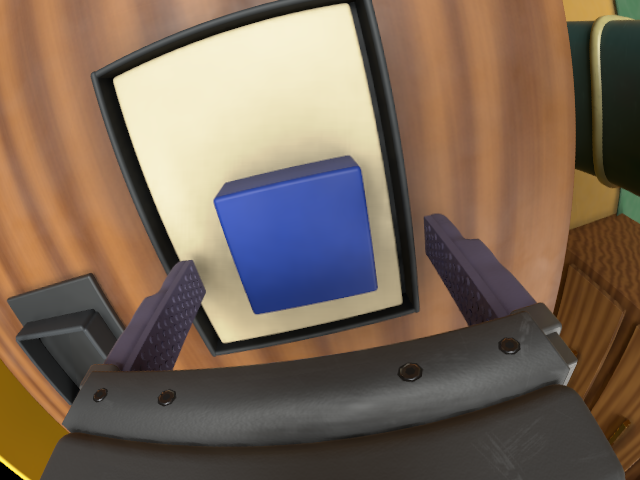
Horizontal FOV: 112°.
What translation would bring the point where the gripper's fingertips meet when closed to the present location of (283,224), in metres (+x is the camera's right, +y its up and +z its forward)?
(-0.010, 0.014, -0.018)

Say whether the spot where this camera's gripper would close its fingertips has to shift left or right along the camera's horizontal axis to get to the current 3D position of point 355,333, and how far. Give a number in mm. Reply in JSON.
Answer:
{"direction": "right", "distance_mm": 31}

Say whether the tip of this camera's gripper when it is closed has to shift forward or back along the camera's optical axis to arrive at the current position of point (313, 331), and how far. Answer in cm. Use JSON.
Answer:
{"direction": "forward", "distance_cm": 4.0}

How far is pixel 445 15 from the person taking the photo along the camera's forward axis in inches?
5.44

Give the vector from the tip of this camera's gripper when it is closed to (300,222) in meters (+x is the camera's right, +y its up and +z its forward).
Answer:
(-0.002, 0.015, -0.017)

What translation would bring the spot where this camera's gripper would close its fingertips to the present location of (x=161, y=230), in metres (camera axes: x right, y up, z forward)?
(-0.081, 0.013, 0.012)

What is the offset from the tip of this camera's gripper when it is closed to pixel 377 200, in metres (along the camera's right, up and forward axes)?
(0.034, 0.027, 0.008)

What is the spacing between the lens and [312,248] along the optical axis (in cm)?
14.1

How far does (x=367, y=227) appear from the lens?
0.14m

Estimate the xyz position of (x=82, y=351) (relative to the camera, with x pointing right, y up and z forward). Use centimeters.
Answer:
(-20.0, -9.4, 21.5)

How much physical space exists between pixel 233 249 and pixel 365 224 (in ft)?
0.19

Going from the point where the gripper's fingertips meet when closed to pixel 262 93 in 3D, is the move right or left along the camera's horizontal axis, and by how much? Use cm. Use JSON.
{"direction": "left", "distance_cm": 2.0}

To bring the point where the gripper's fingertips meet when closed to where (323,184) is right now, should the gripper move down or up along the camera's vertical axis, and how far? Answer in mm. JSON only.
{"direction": "up", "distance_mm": 30}

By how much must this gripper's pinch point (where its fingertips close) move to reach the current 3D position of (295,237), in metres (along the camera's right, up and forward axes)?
(-0.005, 0.009, -0.014)

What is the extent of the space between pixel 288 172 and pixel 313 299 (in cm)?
6.0

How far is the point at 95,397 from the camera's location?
60 mm

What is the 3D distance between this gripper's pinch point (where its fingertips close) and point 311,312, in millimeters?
49

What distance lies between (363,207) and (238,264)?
0.06 m

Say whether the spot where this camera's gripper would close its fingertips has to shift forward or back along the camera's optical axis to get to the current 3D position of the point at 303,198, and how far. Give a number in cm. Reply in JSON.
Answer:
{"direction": "back", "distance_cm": 2.2}

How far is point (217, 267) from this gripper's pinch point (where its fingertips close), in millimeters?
53
